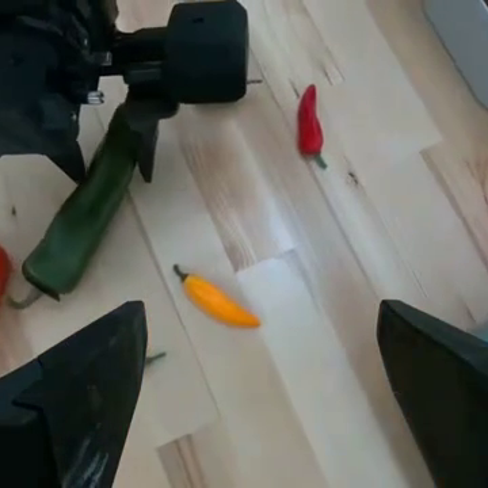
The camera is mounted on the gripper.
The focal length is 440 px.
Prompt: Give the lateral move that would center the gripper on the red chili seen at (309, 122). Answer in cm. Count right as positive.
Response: 4.9

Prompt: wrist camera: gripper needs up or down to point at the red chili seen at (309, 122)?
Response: up

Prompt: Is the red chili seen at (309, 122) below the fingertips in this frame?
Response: no

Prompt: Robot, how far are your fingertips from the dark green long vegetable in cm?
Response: 18.5

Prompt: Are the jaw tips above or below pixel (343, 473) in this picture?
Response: above

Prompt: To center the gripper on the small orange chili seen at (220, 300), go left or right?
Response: left

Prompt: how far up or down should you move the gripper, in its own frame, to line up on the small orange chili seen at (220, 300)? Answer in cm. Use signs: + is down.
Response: 7.2

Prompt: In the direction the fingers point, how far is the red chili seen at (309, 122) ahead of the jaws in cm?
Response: 21.9

